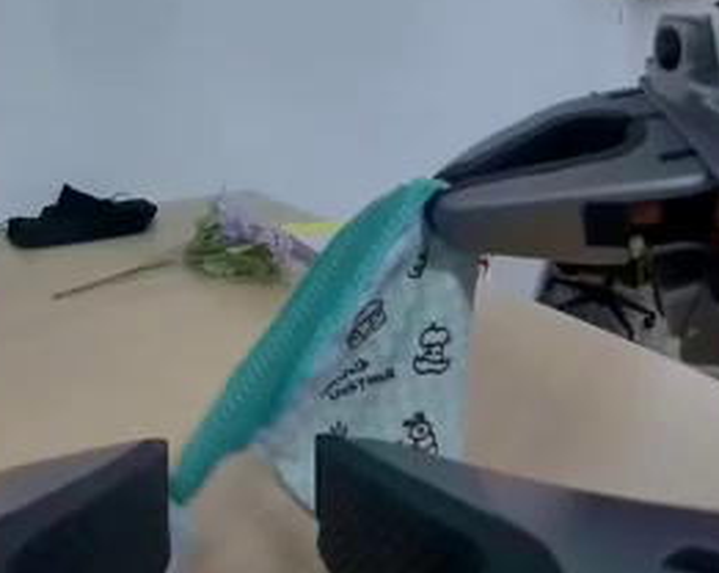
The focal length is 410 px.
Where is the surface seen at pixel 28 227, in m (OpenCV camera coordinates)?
(-0.519, -0.087, 0.518)

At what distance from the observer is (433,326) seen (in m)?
0.183

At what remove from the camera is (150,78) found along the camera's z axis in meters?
0.662

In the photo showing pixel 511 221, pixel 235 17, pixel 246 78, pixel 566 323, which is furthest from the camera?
pixel 246 78

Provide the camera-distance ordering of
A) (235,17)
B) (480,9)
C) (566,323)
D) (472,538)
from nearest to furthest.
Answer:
1. (472,538)
2. (566,323)
3. (235,17)
4. (480,9)

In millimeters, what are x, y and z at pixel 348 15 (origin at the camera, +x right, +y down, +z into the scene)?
(4, -720, 993)

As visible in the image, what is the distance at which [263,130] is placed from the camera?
0.928 meters

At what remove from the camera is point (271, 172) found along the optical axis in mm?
1000

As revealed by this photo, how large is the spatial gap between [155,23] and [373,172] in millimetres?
830

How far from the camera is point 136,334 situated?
37.8cm

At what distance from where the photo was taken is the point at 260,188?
99.5 centimetres

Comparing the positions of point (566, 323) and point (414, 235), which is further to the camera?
point (566, 323)

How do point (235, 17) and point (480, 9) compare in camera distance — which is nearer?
point (235, 17)

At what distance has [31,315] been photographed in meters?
0.360

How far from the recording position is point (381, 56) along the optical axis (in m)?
1.156

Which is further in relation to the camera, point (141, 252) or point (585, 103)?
point (141, 252)

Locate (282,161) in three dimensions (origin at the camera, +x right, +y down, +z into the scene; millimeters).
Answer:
(-187, -319, 1014)

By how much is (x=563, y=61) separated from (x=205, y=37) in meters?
2.584

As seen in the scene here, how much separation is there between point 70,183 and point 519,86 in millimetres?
2107

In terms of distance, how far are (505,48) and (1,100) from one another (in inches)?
77.48

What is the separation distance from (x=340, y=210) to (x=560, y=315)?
2.700 feet

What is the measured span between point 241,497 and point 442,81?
1.534 meters

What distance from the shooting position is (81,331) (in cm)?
35.9
